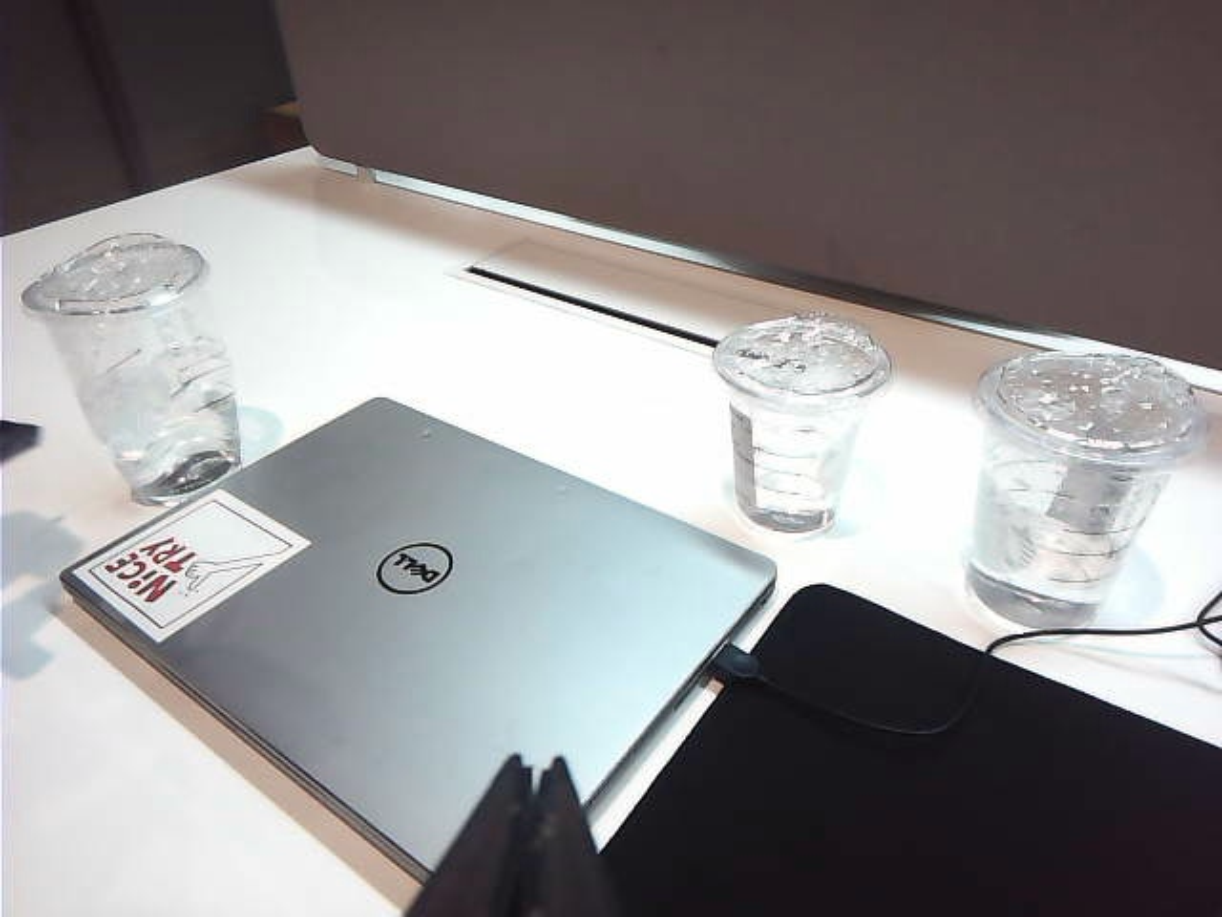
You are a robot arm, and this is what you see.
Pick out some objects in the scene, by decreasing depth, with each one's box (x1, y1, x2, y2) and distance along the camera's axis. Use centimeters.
- clear plastic cup: [23, 233, 241, 504], 47.3 cm
- clear plastic cup: [714, 313, 892, 533], 44.9 cm
- silver laptop: [63, 399, 775, 875], 44.5 cm
- black usb cable: [710, 592, 1222, 737], 41.7 cm
- clear plastic cup: [968, 353, 1207, 629], 37.5 cm
- black mouse pad: [603, 586, 1222, 917], 36.1 cm

